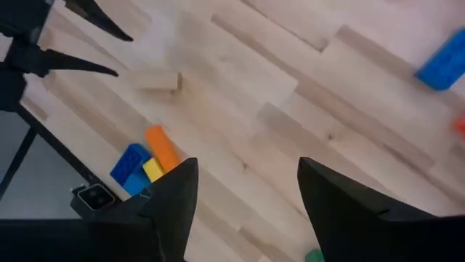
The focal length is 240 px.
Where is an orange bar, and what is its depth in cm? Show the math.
Pixel: (157, 138)
Edges: (154, 153), (170, 143)
Size in the image = sqrt((170 - 154)**2 + (153 - 143)**2) = 19 px
True size ~ 2.8 cm
Distance = focal length * true size / size in the image = 240 * 2.8 / 19 = 35.4 cm
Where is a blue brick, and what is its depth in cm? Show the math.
Pixel: (136, 156)
Edges: (117, 182), (143, 147)
Size in the image = sqrt((143 - 117)**2 + (182 - 147)**2) = 44 px
True size ~ 6.7 cm
Distance = focal length * true size / size in the image = 240 * 6.7 / 44 = 36.5 cm
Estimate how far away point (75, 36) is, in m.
0.398
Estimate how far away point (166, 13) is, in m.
0.350
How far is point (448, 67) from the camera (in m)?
0.247
